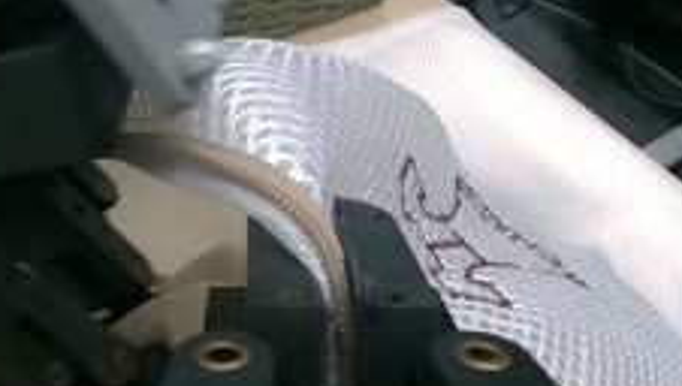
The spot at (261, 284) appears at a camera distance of 105 millimeters.
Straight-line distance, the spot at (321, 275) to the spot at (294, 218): 12 millimeters.
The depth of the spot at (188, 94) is 69 millimeters.
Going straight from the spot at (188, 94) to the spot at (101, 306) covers 105 millimeters.
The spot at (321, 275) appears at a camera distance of 112 millimeters.
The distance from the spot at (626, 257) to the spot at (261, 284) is 300 millimeters.
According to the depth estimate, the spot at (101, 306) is 157 millimeters from the camera.
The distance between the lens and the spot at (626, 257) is 359 millimeters.
